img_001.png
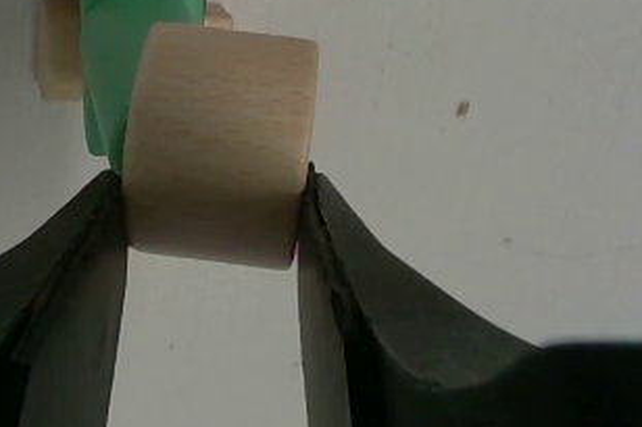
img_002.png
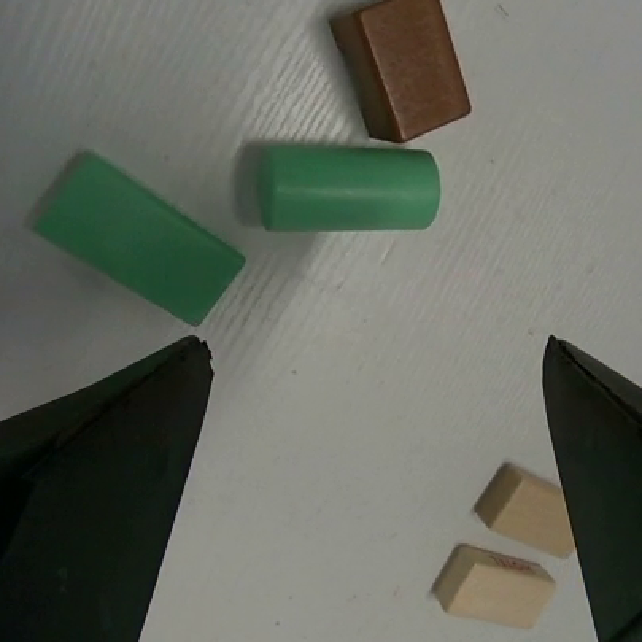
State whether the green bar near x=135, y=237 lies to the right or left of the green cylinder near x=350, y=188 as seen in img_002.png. left
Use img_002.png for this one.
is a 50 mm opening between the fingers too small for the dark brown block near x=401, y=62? no
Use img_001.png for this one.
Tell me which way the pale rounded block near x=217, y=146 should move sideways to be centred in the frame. right
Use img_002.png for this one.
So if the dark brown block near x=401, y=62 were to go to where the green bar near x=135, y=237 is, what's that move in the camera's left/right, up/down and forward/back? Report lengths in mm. left: 86 mm, then down: 56 mm, then forward: 0 mm
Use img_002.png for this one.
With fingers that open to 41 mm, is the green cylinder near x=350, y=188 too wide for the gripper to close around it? no
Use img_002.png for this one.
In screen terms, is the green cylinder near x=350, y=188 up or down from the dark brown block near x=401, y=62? down
